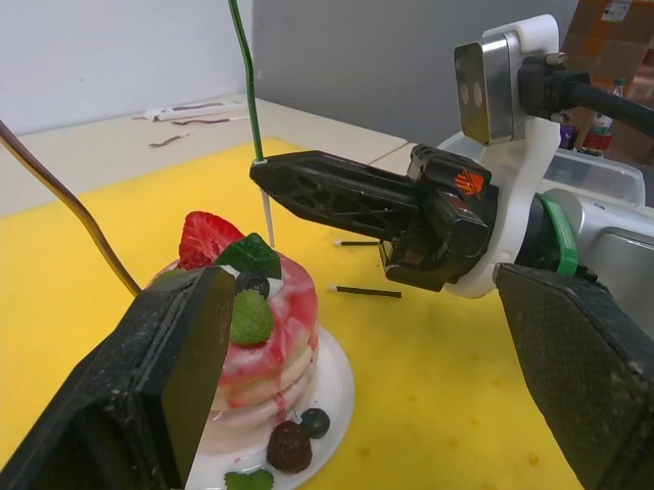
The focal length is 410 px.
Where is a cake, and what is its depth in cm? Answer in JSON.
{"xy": [267, 375], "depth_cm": 15.4}
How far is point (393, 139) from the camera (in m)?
0.668
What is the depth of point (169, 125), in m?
0.618
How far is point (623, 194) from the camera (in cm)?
50.0
